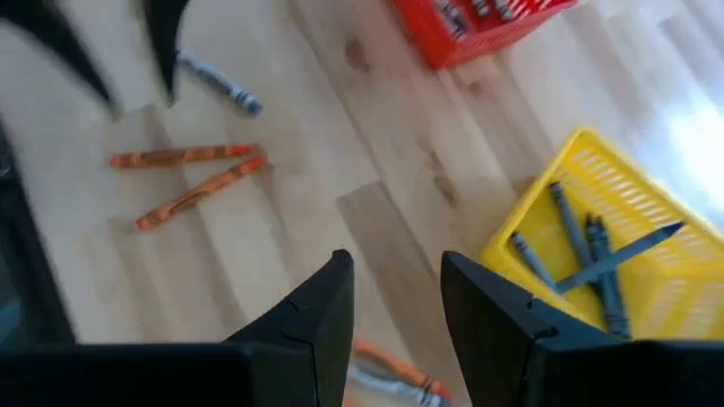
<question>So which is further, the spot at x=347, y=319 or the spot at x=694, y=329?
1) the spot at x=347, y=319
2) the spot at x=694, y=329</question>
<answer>2)</answer>
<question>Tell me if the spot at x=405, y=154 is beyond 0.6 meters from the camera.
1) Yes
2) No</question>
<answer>2)</answer>
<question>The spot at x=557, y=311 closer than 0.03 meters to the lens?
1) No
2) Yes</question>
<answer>1)</answer>
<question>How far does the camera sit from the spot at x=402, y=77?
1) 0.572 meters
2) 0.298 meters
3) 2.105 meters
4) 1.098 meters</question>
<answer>2)</answer>
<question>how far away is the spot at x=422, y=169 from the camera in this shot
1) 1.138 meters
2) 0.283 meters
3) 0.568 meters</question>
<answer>2)</answer>
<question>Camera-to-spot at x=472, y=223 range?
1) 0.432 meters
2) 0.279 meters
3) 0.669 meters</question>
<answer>2)</answer>
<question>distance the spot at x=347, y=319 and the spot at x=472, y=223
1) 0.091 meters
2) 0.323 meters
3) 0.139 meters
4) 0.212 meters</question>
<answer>4)</answer>
